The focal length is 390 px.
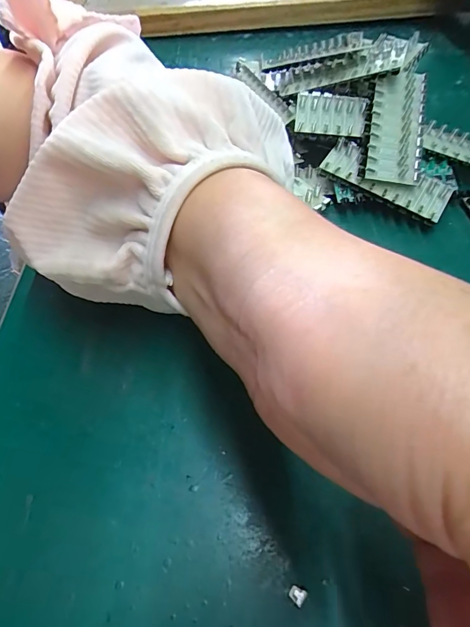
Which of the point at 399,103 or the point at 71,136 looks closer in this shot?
the point at 71,136

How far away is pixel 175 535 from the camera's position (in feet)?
0.493

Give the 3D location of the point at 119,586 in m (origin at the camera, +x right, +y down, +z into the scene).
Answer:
(-0.042, 0.098, 0.141)

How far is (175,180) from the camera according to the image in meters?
0.136

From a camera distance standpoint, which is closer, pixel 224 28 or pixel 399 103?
pixel 399 103

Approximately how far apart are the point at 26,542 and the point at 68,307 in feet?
0.343

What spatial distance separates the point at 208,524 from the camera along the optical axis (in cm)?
15.3

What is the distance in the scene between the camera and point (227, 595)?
0.139m

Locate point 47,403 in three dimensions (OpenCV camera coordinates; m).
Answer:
(-0.089, 0.043, 0.185)

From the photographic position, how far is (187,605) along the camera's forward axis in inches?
5.41

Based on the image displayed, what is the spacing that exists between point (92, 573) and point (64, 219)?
0.140 metres

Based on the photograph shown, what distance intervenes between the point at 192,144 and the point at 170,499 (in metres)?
0.137

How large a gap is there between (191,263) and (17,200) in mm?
91

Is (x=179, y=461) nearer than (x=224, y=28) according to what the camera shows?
Yes

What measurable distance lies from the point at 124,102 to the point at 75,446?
14.5cm

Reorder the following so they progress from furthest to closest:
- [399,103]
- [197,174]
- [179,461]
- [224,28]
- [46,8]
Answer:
[224,28], [399,103], [46,8], [179,461], [197,174]

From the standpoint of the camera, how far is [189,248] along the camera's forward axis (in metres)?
0.132

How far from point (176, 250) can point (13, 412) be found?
0.114 metres

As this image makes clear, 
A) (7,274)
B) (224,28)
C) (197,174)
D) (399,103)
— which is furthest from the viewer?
(7,274)

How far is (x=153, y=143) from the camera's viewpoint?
144 millimetres

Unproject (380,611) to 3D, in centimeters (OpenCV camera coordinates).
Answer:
(5.0, 10.2, 13.5)

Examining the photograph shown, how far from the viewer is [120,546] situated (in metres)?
0.149

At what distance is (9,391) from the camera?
0.186 meters
